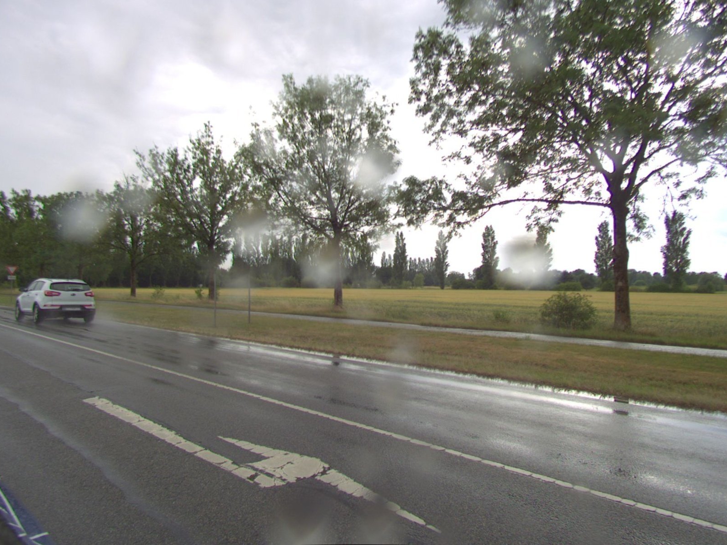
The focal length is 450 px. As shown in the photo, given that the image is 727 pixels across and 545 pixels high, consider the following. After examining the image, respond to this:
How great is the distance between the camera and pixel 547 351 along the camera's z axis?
1057 centimetres

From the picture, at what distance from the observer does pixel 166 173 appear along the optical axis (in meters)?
31.1

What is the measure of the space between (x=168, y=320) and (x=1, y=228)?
51.4m

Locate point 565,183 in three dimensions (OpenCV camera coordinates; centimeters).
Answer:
(764, -330, 1721)

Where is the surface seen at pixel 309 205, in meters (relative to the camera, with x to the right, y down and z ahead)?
(-2.73, -3.29, 22.70)

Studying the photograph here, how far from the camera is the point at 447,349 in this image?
11.0m

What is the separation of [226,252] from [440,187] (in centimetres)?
2003

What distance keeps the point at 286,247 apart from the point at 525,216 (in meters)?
13.4

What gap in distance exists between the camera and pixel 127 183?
41.8 m

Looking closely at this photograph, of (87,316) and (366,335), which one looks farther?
(87,316)

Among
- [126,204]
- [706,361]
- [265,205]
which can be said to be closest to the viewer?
[706,361]

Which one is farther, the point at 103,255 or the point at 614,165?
the point at 103,255

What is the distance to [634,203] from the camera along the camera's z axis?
1696 centimetres

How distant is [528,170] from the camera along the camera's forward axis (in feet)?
42.2

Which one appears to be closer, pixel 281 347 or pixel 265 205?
pixel 281 347

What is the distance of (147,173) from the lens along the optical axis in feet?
101

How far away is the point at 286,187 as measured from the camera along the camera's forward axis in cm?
2159

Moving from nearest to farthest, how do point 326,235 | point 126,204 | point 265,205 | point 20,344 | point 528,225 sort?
1. point 20,344
2. point 528,225
3. point 326,235
4. point 265,205
5. point 126,204

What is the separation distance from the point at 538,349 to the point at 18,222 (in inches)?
2654

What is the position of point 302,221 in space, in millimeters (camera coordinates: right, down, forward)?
(-2894, -2382, 21648)

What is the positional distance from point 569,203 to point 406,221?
6.40 m

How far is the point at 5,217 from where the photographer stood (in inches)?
2359

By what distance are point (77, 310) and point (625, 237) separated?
18447 millimetres
